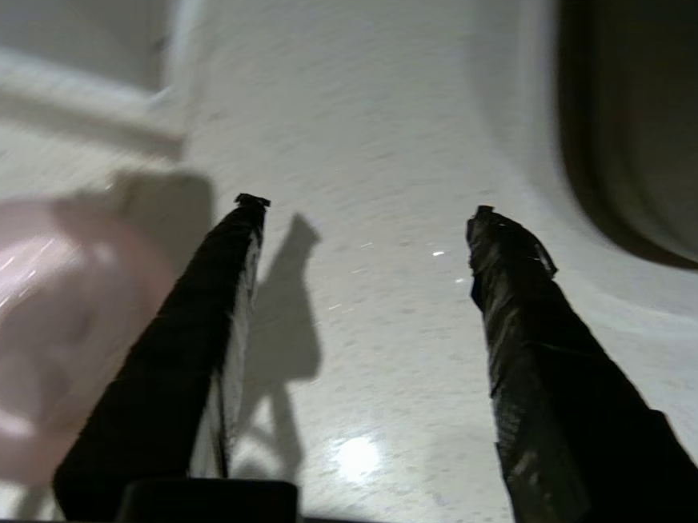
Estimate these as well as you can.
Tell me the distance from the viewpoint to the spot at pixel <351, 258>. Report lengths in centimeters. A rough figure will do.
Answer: Depth: 34 cm.
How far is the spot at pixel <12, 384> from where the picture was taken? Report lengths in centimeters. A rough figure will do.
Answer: I'd estimate 25 cm.
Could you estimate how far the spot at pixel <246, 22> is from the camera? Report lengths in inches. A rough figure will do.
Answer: Roughly 13 in.
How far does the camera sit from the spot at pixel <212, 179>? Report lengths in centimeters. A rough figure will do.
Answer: 31 cm.
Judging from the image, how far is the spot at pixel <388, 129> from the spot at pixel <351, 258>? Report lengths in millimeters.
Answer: Looks like 96 mm.
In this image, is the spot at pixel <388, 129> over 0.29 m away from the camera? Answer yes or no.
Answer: yes
